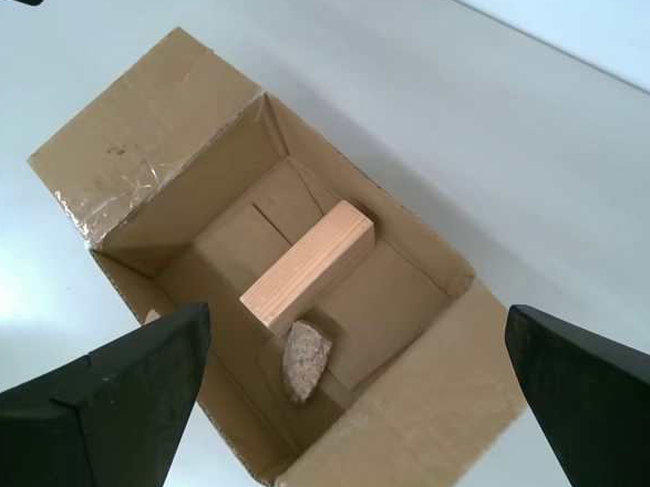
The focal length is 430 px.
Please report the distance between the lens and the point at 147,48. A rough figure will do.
56 centimetres.
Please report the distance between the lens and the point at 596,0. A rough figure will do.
40 centimetres.
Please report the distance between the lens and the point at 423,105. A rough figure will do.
48 centimetres.
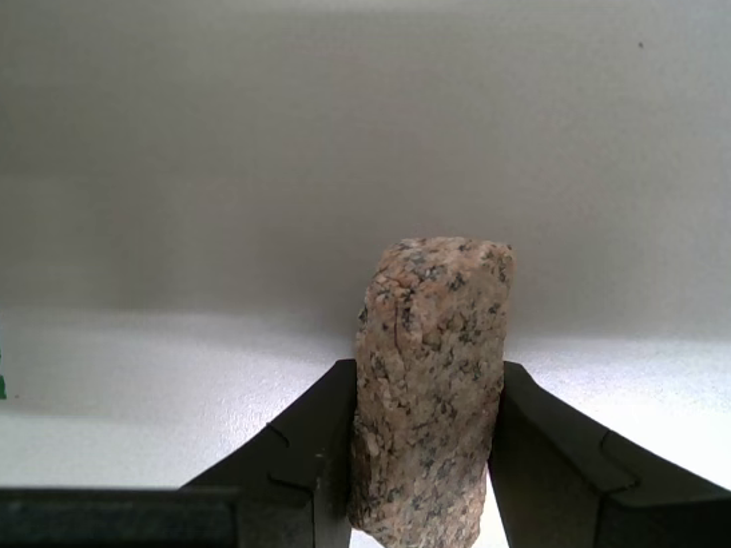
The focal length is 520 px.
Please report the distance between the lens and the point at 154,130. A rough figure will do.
11 centimetres.
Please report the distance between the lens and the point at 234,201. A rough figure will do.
11 centimetres.
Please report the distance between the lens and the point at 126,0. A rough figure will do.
10 centimetres.
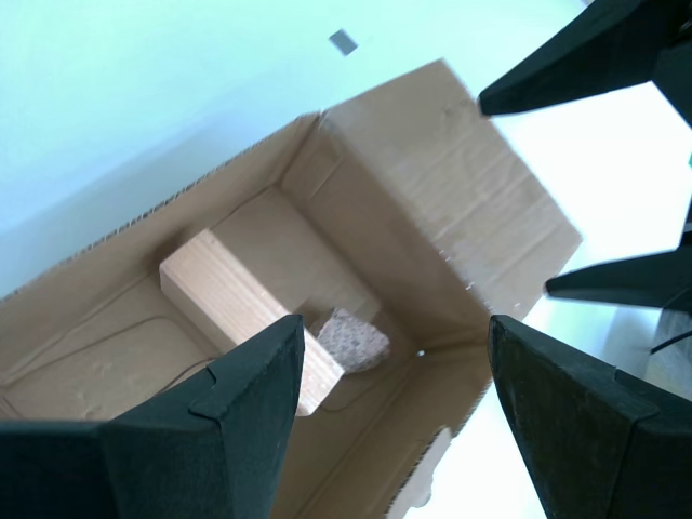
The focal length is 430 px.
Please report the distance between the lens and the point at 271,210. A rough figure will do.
35 centimetres.
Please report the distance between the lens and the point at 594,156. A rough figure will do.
59 centimetres.
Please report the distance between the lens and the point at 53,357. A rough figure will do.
26 centimetres.
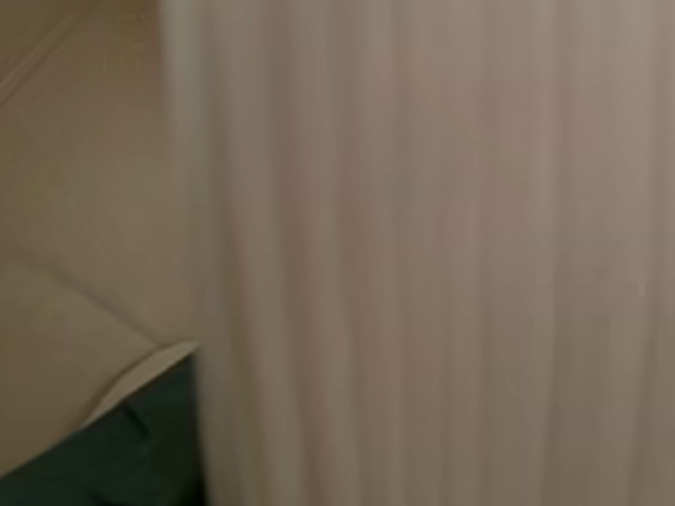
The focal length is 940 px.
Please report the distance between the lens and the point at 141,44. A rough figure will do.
25 centimetres.
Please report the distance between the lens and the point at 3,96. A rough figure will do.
24 centimetres.
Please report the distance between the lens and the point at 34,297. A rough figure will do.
23 centimetres.
